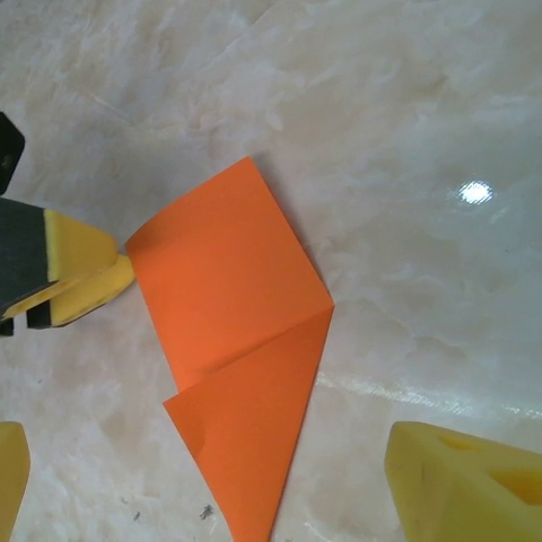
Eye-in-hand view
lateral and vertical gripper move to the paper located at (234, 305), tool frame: 0.6 in right, 1.7 in down.
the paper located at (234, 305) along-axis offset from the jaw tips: 5.2 in.
